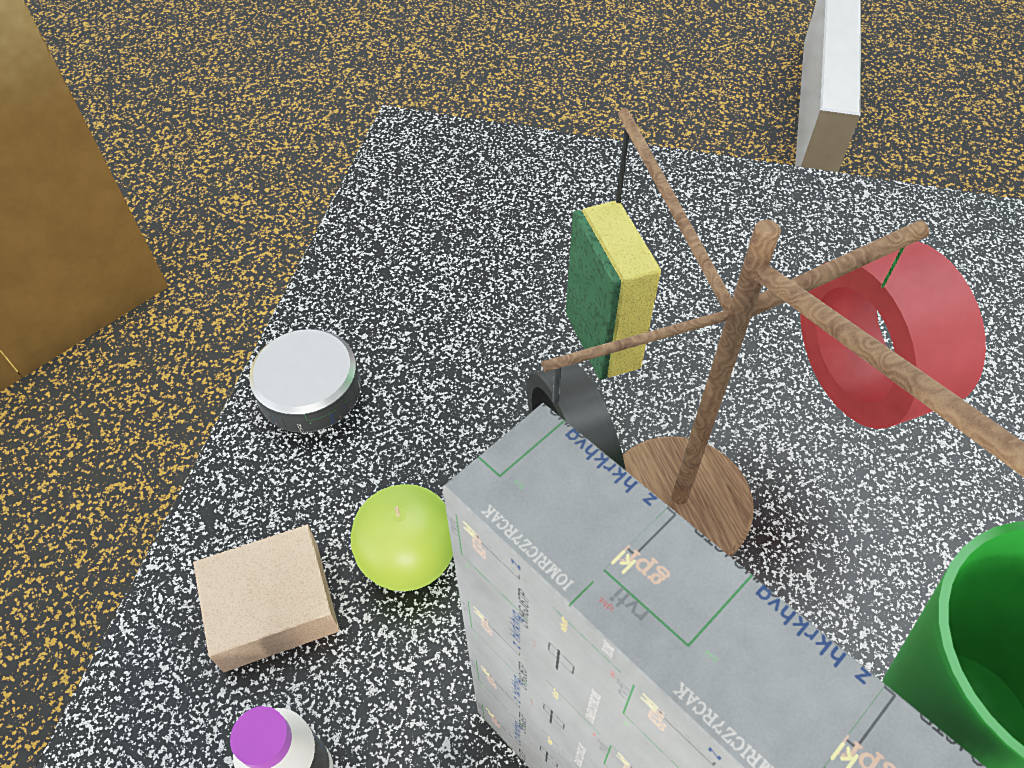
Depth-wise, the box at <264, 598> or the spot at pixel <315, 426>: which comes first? the box at <264, 598>
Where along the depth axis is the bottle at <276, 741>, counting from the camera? about 0.452 m
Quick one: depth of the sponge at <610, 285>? about 0.545 m
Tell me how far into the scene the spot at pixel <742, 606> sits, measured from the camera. about 0.276 m
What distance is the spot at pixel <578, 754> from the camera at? about 0.403 m
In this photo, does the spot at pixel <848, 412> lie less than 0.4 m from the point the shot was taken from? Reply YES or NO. NO
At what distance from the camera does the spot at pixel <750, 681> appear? about 0.262 m
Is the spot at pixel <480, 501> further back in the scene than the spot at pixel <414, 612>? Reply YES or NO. NO
